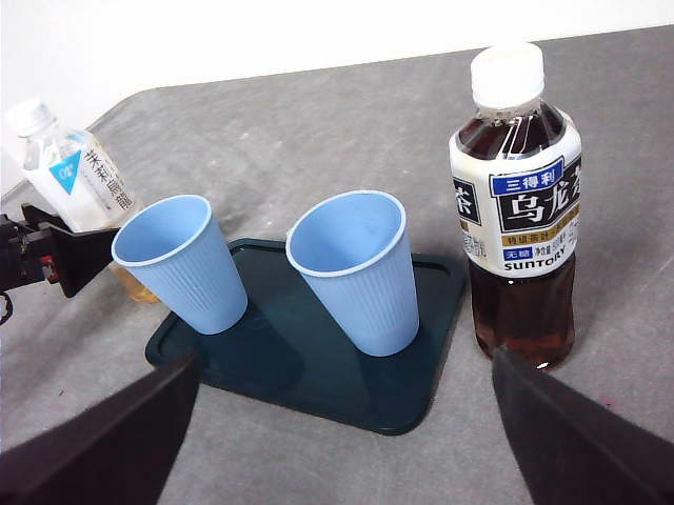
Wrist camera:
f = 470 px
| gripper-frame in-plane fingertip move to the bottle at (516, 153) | 7.4 cm to the right, 3.7 cm up |
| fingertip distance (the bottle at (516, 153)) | 13.5 cm |
